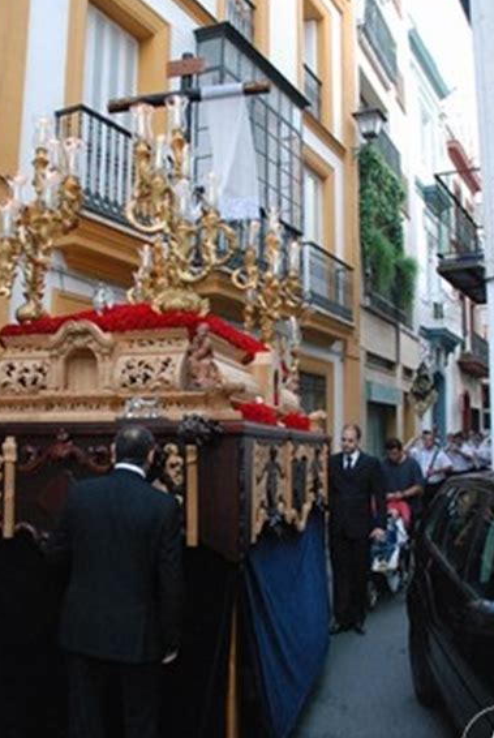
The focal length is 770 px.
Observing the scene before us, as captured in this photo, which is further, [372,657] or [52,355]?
[372,657]

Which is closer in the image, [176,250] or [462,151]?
[176,250]

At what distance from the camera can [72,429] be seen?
3762 mm

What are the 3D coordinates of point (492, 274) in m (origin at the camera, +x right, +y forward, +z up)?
(2.68, 8.46, 1.03)

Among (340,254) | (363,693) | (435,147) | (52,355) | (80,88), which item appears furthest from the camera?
(435,147)

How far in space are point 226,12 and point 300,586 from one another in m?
10.1

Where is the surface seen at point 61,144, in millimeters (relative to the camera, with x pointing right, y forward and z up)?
(-1162, 4776, 1412)

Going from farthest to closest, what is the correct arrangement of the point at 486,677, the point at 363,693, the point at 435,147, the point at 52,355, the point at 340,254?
1. the point at 435,147
2. the point at 340,254
3. the point at 363,693
4. the point at 52,355
5. the point at 486,677

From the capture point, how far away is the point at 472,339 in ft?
89.8

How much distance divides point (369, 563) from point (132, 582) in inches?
157

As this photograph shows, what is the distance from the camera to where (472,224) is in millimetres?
13839

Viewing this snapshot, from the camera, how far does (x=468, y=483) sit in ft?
14.9

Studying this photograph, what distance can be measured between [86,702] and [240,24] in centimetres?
1189

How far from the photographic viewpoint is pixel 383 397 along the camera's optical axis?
17.7 m

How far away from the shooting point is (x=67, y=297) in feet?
27.4

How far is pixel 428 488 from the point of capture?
10.8 m

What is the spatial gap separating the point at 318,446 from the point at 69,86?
5.32m

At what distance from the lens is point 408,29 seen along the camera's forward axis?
74.4ft

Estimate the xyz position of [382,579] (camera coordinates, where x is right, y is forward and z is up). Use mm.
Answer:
(1360, 7851, -2112)

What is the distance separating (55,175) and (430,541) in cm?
322

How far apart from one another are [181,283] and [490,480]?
1995 millimetres

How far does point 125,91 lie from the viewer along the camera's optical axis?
9963 mm

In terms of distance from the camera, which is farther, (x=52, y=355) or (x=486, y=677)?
(x=52, y=355)
